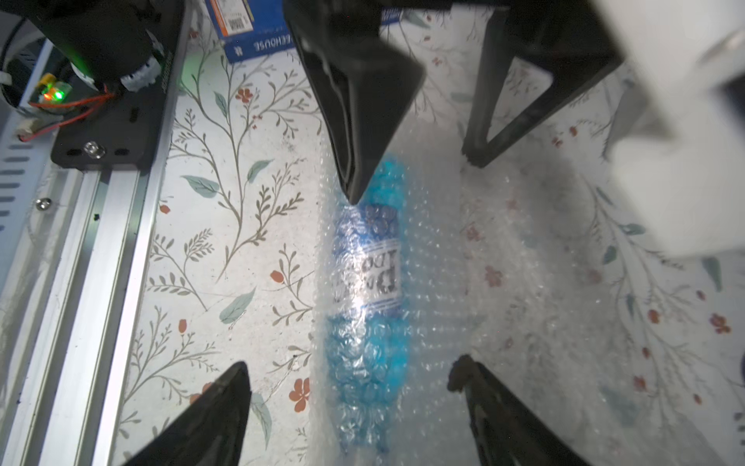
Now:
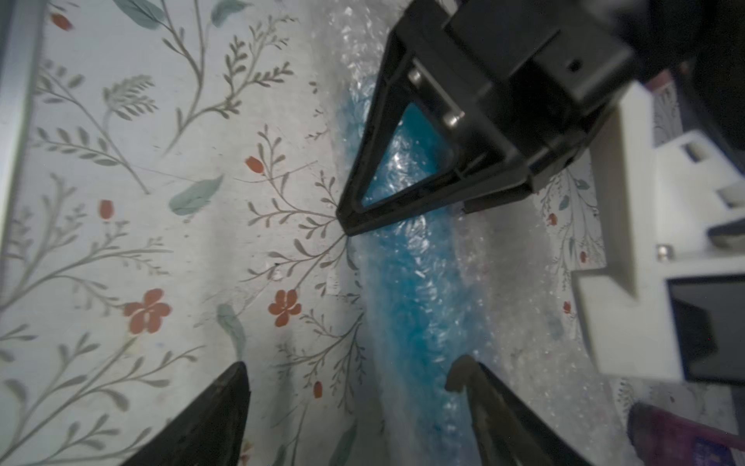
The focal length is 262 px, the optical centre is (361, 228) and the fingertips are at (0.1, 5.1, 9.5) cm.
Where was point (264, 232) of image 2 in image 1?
[284, 330]
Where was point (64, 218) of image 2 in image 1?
[160, 335]
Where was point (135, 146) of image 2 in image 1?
[200, 279]
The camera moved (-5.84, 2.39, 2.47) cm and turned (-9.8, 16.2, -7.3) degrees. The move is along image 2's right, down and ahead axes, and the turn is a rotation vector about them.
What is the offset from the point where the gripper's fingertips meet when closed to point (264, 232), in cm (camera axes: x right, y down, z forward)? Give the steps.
Match in image 1: (284, 330)
Lens distortion: small
Corrected for the turn = (284, 330) rotated by (9.8, -16.2, 7.3) degrees = (189, 275)
Disparity in x = 189 - 264 = -75 px
Pixels from centre = 189 - 361 = -172 px
Depth = (focal length * move right - pixels from centre * move ahead) / disparity = (262 * (-5.84) - (-172) * 2.47) / (-75) = (-1530.08 - (-424.84)) / (-75) = -1105.24 / (-75) = 14.7 cm
Right of the camera = (x - centre x) * depth / focal length = (264 - 361) * 14.7 / 262 = -5.4 cm
Down from the camera = (y - centre y) * depth / focal length = (232 - 228) * 14.7 / 262 = 0.2 cm
Offset = (right, down, depth) - fingertips = (-5.4, 0.2, 14.7) - (0.1, 5.1, 9.5) = (-5.5, -4.9, 5.2) cm
Between the fingers? no
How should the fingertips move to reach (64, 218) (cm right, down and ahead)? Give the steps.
Match in image 1: (160, 335)
Lens distortion: small
Corrected for the turn = (160, 335) rotated by (9.8, -16.2, 7.3) degrees = (9, 273)
Disparity in x = 9 - 64 = -55 px
Pixels from centre = 9 - 361 = -352 px
Depth = (focal length * move right - pixels from centre * move ahead) / disparity = (262 * (-5.84) - (-352) * 2.47) / (-55) = (-1530.08 - (-869.44)) / (-55) = -660.64 / (-55) = 12.0 cm
Right of the camera = (x - centre x) * depth / focal length = (64 - 361) * 12.0 / 262 = -13.6 cm
Down from the camera = (y - centre y) * depth / focal length = (218 - 228) * 12.0 / 262 = -0.5 cm
Offset = (right, down, depth) - fingertips = (-13.6, -0.5, 12.0) - (0.1, 5.1, 9.5) = (-13.7, -5.6, 2.5) cm
Between the fingers? no
